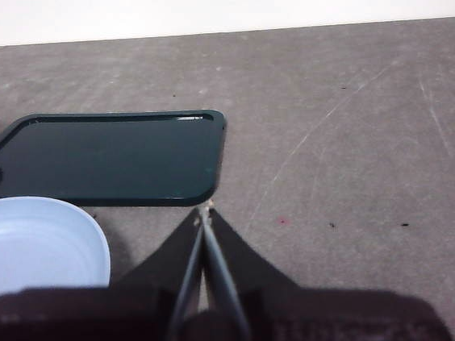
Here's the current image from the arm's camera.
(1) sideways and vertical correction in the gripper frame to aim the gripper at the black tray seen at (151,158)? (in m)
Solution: To line the gripper up with the black tray seen at (151,158) in its own frame, it should move 0.054m left and 0.073m down.
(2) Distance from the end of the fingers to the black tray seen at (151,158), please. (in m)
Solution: The Euclidean distance from the gripper fingertips to the black tray seen at (151,158) is 0.255m.
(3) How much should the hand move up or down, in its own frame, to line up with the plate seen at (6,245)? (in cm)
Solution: For the arm to point straight at the plate seen at (6,245), its up/down shift in the gripper's frame is 10.8cm down.
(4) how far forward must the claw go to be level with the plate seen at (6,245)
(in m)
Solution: The axial distance from the jaws to the plate seen at (6,245) is 0.142m.
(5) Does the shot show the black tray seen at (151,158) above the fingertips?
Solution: Yes.
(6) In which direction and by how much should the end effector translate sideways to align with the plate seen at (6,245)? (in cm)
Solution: The side offset from the fingertips to the plate seen at (6,245) works out to 15.9cm left.
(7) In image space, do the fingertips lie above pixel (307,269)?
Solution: Yes.
